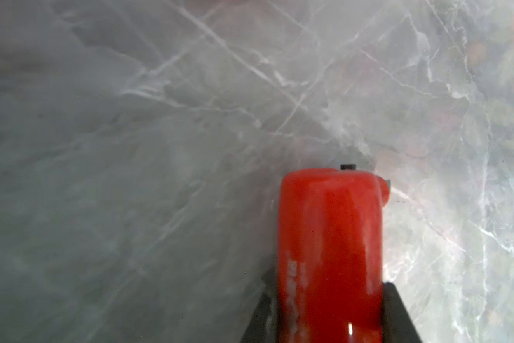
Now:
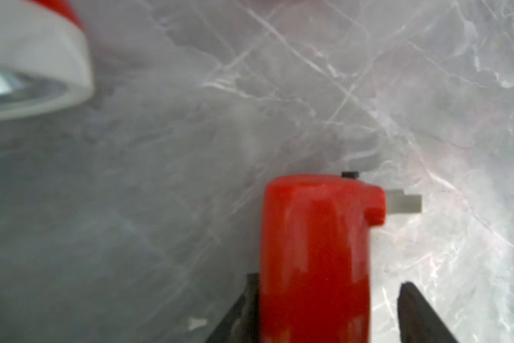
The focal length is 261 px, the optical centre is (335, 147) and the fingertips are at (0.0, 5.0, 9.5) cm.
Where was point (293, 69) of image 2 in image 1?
[234, 76]
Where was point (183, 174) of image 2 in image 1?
[94, 197]
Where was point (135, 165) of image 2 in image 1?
[26, 188]
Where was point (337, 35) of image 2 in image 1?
[285, 42]
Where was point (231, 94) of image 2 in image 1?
[158, 103]
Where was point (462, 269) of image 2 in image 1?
[417, 278]
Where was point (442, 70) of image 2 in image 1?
[396, 80]
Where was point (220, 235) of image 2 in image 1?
[144, 265]
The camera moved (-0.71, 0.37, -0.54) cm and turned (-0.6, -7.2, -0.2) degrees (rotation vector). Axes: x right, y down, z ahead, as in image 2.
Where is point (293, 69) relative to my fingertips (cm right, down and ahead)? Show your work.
Match in image 1: (234, 76)
Lens distortion: small
With the camera's turn undone = (234, 76) rotated by (0.6, 7.2, 0.2) degrees = (270, 76)
Shift in x = 270 - 293 = -23 px
Pixels from centre = 270 - 335 = -65 px
Depth = (focal length * move right - pixels from centre * move ahead) / shift = (261 * (-0.71) - (-65) * (-0.54)) / (-23) = (-185.31 - 35.1) / (-23) = -220.41 / (-23) = 9.6 cm
Right of the camera ~ -1.6 cm
Down from the camera ~ -2.7 cm
From the fingertips = (right, down, depth) - fingertips = (-1.6, -2.7, 9.6) - (0.0, 5.0, 9.5) = (-1.6, -7.7, 0.1) cm
Between the fingers? no
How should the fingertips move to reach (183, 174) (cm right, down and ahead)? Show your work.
Match in image 1: (94, 197)
Lens distortion: small
With the camera's turn undone = (94, 197) rotated by (0.6, 7.2, 0.2) degrees = (149, 189)
Shift in x = 149 - 183 = -34 px
Pixels from centre = 149 - 335 = -186 px
Depth = (focal length * move right - pixels from centre * move ahead) / shift = (261 * (-0.71) - (-186) * (-0.54)) / (-34) = (-185.31 - 100.44) / (-34) = -285.75 / (-34) = 8.4 cm
Right of the camera = (x - centre x) * depth / focal length = (183 - 335) * 8.4 / 261 = -4.9 cm
Down from the camera = (y - centre y) * depth / focal length = (174 - 147) * 8.4 / 261 = 0.9 cm
From the fingertips = (right, down, depth) - fingertips = (-4.9, 0.9, 8.4) - (0.0, 5.0, 9.5) = (-4.9, -4.1, -1.1) cm
Between the fingers? no
